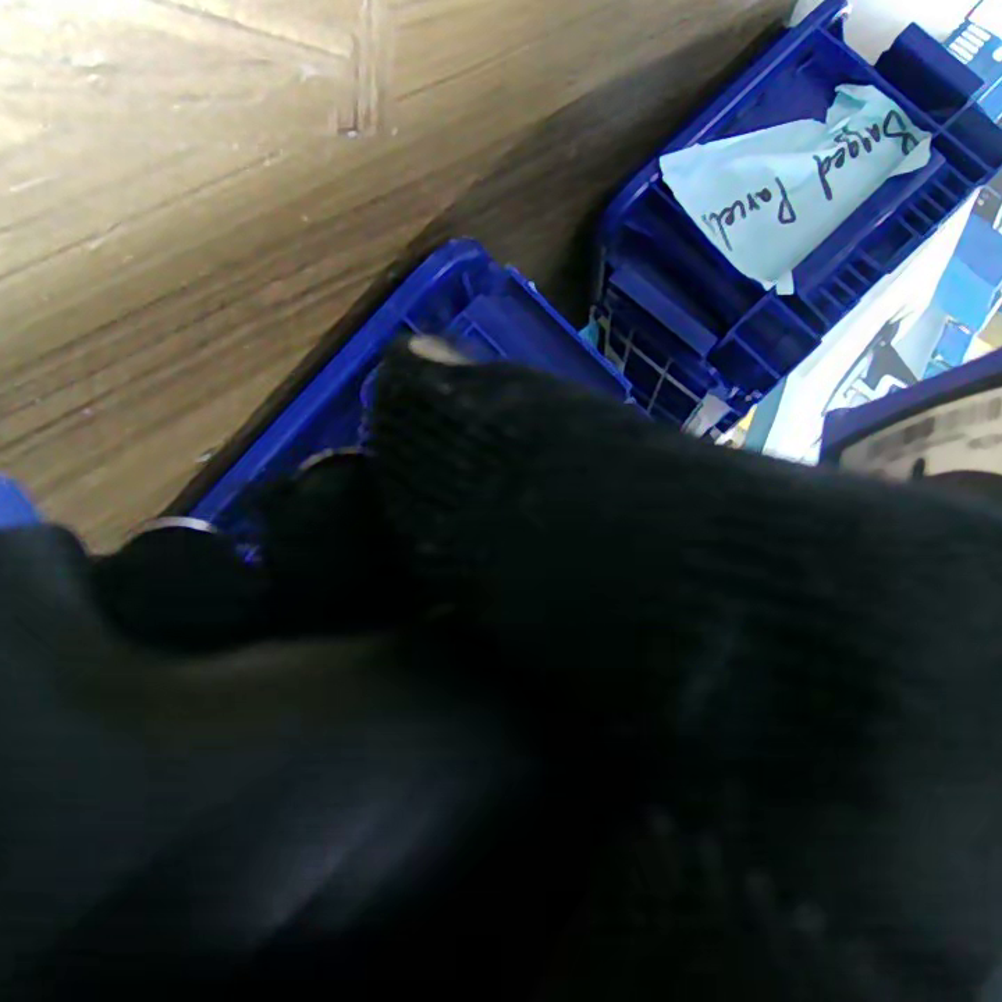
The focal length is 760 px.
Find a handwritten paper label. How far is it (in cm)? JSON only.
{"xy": [791, 181], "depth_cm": 41.1}
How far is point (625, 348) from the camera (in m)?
0.465
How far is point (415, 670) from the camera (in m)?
0.074
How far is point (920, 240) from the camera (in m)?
0.396
